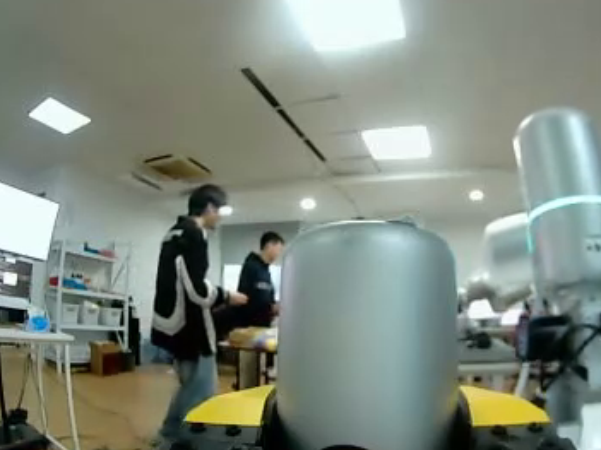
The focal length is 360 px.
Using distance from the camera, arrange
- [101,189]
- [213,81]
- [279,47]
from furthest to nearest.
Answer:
1. [101,189]
2. [213,81]
3. [279,47]

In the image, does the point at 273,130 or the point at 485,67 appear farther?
the point at 273,130

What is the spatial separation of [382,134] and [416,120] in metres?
0.390

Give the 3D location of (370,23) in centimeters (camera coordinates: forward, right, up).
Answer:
(185.3, 35.7, 118.2)

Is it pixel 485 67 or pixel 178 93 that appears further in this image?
pixel 178 93

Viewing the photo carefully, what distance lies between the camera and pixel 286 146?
369.0 cm

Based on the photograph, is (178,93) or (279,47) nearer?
(279,47)

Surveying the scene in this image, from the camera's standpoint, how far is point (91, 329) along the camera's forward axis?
3.834 m

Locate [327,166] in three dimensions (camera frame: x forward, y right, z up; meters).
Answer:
(4.111, 0.303, 0.665)

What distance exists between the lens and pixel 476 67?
2.196m

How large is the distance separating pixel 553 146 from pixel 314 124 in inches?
121.19

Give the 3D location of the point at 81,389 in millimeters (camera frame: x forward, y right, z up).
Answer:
(2897, -2298, -1574)

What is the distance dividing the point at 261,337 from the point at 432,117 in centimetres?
227.6

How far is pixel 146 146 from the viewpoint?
3734 mm

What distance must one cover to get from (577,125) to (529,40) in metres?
2.228

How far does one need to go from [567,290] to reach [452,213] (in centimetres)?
506.3

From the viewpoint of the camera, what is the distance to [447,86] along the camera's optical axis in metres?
2.471

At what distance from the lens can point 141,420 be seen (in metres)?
2.440

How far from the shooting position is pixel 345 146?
11.835ft

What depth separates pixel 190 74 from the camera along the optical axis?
8.419 feet

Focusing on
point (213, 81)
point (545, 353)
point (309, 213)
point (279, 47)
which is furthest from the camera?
point (309, 213)

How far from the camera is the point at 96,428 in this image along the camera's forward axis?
2.031m

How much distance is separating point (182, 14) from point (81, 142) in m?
2.489
